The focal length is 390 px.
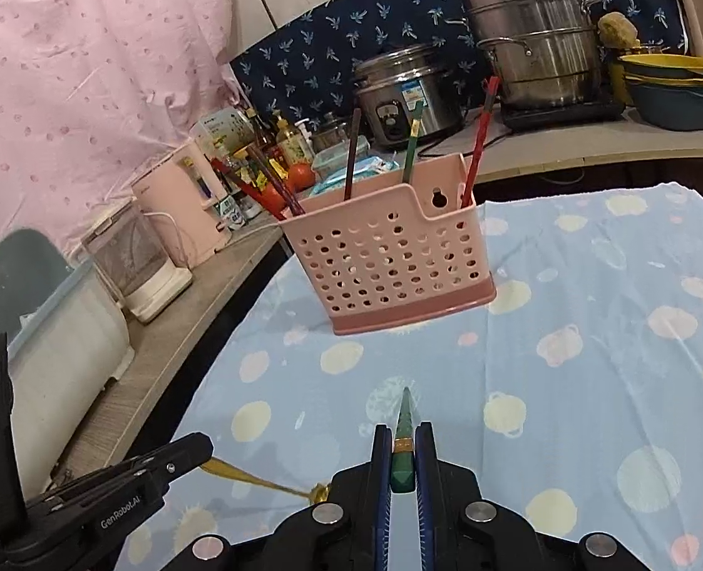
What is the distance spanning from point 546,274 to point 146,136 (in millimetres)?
1024

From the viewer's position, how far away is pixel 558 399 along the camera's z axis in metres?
0.249

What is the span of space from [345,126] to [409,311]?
903mm

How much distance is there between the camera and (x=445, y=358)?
337 millimetres

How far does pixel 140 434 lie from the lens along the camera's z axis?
418 mm

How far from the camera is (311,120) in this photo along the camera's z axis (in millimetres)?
1298

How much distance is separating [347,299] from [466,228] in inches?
5.64

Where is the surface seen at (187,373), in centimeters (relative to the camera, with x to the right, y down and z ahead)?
(-23.6, 11.7, 50.8)

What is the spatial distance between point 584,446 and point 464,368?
0.127 meters

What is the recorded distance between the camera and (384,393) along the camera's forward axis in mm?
333

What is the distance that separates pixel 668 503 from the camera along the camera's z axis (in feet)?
0.481

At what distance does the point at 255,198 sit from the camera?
360mm

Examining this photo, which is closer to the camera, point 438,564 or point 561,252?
point 438,564

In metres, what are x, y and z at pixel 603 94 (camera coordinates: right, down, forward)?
(0.539, -0.464, 0.667)

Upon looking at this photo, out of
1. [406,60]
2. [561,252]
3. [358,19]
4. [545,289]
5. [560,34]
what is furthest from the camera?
[358,19]

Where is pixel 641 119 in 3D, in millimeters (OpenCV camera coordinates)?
(604, -396, 617)

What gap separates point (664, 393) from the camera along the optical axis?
0.205m

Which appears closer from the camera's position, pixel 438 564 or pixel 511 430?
pixel 438 564

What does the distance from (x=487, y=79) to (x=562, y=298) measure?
3.266ft

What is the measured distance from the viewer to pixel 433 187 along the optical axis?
1.265 feet

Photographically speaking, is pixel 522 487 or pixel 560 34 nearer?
pixel 522 487

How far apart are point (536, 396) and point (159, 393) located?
17.52 inches

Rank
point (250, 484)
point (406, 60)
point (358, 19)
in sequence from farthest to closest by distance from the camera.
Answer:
point (358, 19) > point (406, 60) > point (250, 484)
